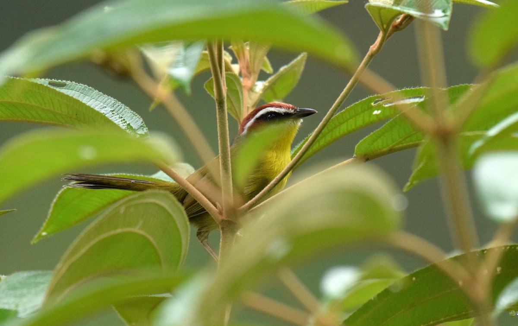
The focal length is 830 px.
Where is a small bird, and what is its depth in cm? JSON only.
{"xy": [212, 178], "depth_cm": 36.2}
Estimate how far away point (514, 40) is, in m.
0.184
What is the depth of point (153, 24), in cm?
17.2
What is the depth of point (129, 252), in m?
0.208
